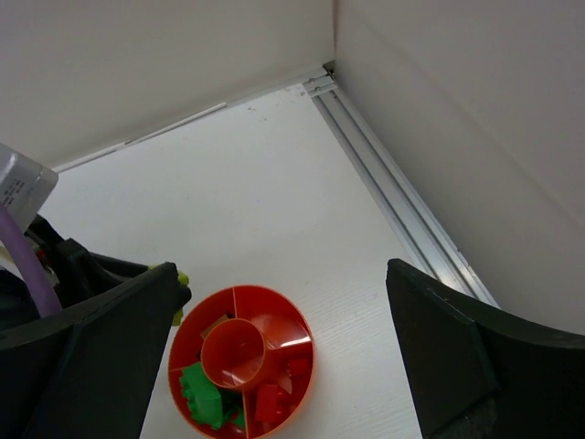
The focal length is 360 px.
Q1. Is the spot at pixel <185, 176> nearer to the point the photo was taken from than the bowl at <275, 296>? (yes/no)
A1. no

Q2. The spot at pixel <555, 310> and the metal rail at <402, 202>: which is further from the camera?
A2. the metal rail at <402, 202>

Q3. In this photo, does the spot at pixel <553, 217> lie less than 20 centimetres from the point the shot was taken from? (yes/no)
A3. no

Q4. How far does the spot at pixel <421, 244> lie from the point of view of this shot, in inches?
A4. 19.9 inches

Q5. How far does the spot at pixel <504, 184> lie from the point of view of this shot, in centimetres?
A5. 38.8 centimetres

